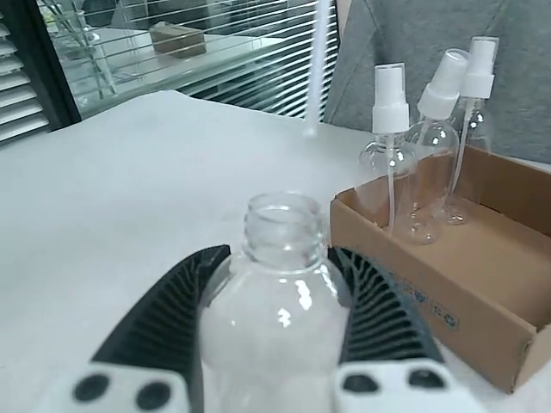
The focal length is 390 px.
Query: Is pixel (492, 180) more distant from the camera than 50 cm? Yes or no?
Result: no
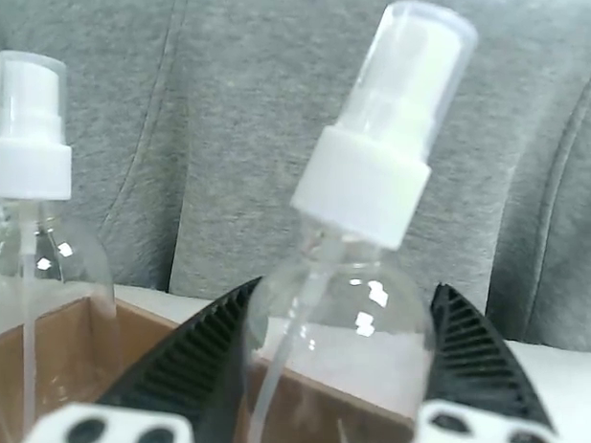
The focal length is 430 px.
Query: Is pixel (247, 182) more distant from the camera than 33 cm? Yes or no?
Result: no
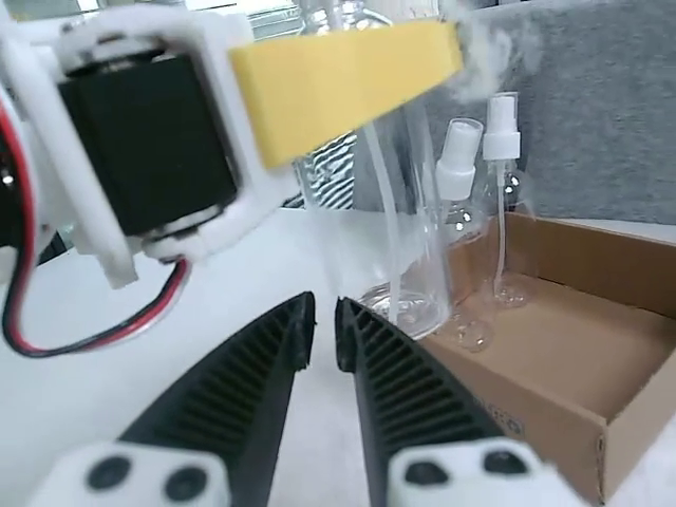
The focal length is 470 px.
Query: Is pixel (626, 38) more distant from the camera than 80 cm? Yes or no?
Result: no
